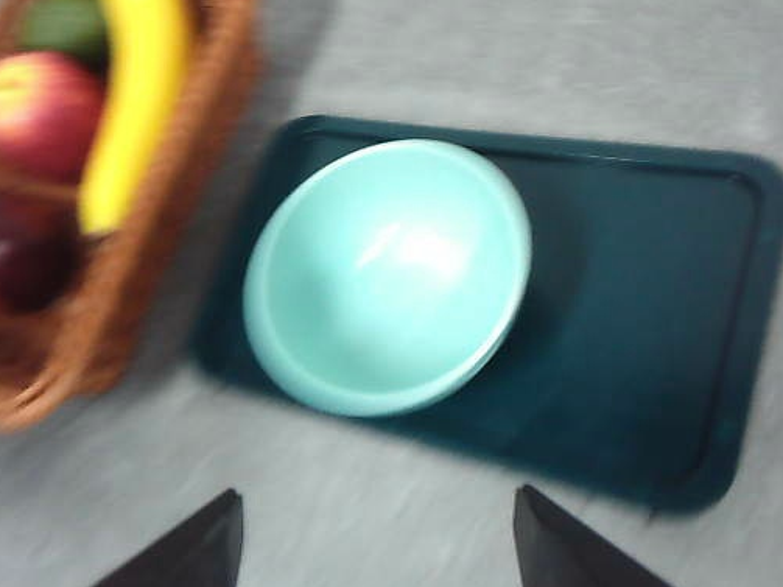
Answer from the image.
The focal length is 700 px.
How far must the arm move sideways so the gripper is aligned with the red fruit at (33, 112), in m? Just about 0.188 m left.
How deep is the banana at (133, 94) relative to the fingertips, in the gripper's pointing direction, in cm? Around 30.0 cm forward.
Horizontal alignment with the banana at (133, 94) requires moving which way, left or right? The banana at (133, 94)? left.
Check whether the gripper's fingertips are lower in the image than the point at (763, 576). No.
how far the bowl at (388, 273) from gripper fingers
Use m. My estimate: 0.237 m.
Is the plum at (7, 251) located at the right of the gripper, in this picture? No.
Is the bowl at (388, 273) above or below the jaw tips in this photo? In the photo, the bowl at (388, 273) is above the jaw tips.
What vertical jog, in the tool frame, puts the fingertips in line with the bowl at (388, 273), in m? You'd move 0.023 m down.
